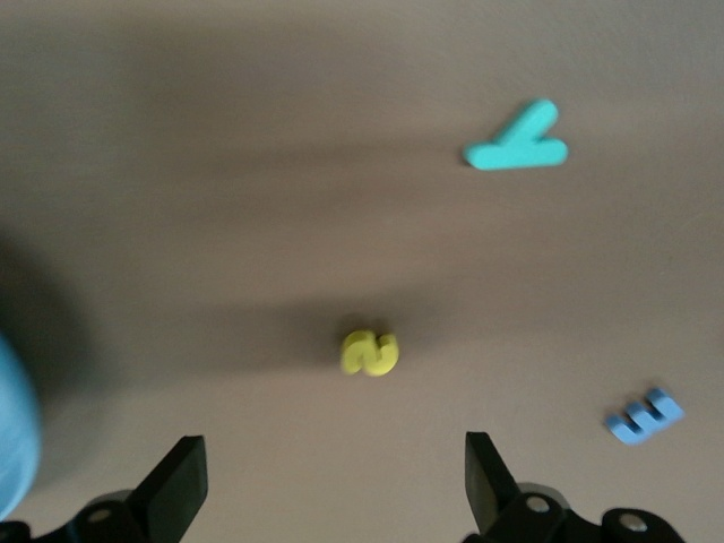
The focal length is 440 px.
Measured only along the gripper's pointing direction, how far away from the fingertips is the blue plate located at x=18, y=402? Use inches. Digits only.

0.3

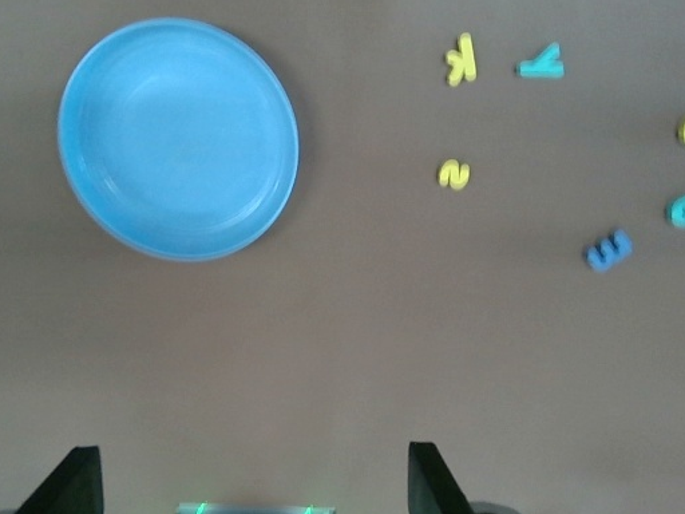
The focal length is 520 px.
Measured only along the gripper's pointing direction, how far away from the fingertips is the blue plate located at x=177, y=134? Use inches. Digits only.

11.4

